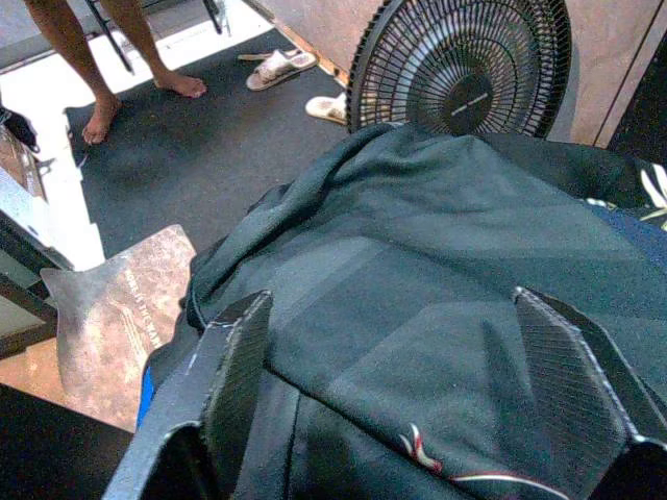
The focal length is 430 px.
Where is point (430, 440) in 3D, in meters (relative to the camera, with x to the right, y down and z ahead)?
(0.029, 0.058, 0.129)

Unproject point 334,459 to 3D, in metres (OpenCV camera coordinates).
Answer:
(-0.001, 0.070, 0.140)

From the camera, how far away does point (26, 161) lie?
45.25 inches

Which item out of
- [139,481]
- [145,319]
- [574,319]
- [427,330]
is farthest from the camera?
[145,319]

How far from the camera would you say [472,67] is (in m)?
0.567

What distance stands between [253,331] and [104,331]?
2.962ft

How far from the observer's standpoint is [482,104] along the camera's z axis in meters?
0.610

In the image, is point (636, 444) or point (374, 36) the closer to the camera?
point (636, 444)

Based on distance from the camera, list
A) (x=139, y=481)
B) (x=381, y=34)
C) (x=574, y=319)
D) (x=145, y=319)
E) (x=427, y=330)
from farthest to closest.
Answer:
(x=145, y=319) → (x=381, y=34) → (x=427, y=330) → (x=574, y=319) → (x=139, y=481)

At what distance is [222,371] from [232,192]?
3.162ft

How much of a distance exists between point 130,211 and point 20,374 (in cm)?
40.8

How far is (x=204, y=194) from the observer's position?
101.1 cm

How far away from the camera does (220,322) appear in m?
0.093

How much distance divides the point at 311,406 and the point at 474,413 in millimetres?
55

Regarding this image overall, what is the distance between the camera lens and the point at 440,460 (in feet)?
0.410

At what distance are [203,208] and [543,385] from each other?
37.92 inches

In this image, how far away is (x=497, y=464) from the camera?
0.400 feet

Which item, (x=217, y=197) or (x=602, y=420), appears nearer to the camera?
(x=602, y=420)

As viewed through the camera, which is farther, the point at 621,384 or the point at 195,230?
the point at 195,230

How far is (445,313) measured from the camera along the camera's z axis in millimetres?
160

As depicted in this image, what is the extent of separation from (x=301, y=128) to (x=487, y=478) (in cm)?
107.9

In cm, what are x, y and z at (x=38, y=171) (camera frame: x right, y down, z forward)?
(-85.5, -22.4, 121.0)

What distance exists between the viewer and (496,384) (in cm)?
13.8
